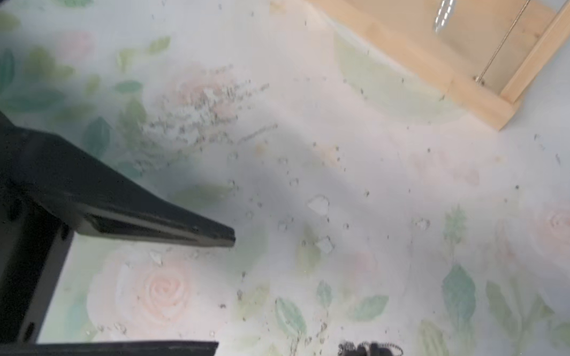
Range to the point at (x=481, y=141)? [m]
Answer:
~0.347 m
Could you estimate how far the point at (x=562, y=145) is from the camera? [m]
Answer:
~0.337 m
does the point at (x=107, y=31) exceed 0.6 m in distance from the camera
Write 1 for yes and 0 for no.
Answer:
0
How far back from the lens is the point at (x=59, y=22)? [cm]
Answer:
~43.7 cm
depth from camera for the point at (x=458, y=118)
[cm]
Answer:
~35.8 cm
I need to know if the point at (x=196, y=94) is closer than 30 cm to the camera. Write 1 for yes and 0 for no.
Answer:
0
